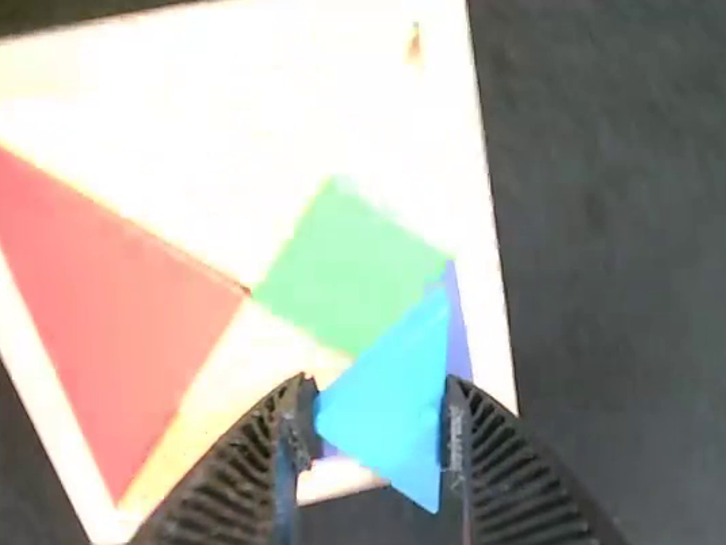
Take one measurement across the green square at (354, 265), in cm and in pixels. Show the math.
Physical size ≈ 3.5 cm
Edge pixels: (307, 331), (390, 217)
Apparent size = √((390 − 307)² + (331 − 217)²) = 141 px
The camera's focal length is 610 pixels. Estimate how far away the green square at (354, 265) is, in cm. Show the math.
Depth = focal length × physical size / apparent size = 610 × 3.5 / 141 = 15.1 cm
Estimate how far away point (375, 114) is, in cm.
14.8
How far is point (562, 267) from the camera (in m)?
0.173
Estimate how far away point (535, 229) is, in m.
0.168
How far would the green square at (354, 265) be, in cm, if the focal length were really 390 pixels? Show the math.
Depth = focal length × physical size / apparent size = 390 × 3.5 / 141 = 9.7 cm
